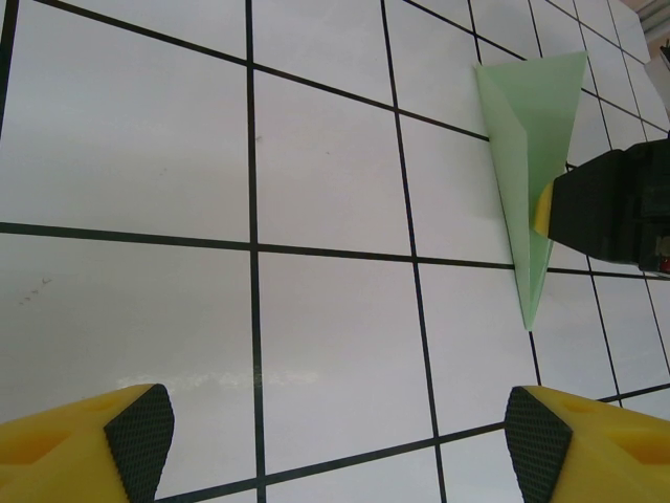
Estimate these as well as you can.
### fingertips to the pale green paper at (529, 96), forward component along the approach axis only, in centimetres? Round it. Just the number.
28

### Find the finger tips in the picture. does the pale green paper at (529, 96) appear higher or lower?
higher

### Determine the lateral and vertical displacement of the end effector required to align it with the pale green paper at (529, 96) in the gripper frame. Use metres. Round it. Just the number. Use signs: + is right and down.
(0.15, -0.04)

